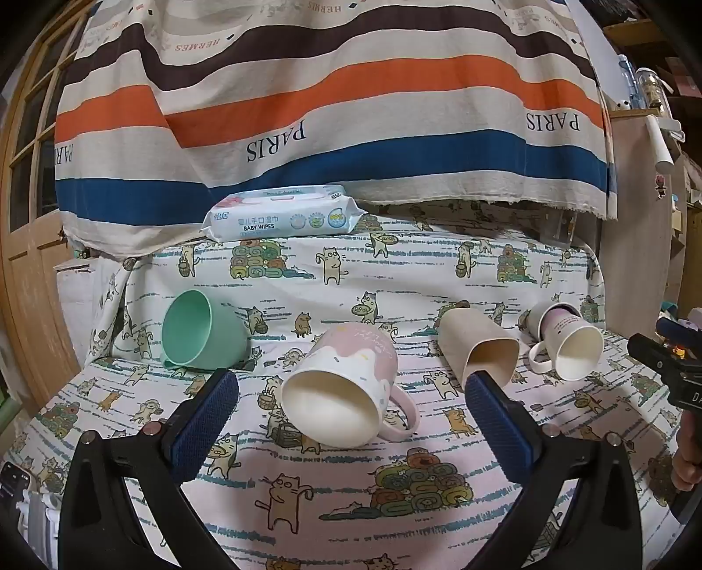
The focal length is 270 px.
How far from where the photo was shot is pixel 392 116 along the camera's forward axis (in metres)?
0.345

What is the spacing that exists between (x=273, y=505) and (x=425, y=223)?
46.0 centimetres

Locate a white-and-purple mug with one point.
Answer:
(566, 342)

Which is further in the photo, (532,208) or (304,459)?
(532,208)

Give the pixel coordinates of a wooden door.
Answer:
(26, 219)

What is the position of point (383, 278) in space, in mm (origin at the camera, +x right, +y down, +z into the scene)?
(46, -20, 367)

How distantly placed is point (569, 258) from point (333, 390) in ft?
1.738

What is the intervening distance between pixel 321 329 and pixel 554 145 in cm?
53.2

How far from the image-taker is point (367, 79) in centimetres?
32.0

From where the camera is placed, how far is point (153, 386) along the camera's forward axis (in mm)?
252

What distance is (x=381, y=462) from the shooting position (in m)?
0.184

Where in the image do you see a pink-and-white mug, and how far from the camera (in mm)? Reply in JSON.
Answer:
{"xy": [342, 388], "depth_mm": 230}

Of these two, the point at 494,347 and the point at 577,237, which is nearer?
the point at 494,347

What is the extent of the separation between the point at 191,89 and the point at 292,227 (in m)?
0.286

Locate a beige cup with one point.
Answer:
(478, 347)

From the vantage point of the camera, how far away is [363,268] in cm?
35.8

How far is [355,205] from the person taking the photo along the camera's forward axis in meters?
0.343

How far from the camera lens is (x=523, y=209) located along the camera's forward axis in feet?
1.782

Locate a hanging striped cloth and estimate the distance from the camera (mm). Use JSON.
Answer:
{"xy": [334, 101], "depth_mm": 342}

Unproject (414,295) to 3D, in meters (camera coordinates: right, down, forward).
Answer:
(0.095, 0.004, 0.388)

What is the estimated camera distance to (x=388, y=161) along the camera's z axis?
1.243 ft

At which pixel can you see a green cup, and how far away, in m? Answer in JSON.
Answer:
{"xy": [200, 329], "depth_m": 0.313}

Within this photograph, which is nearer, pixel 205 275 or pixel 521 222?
pixel 205 275
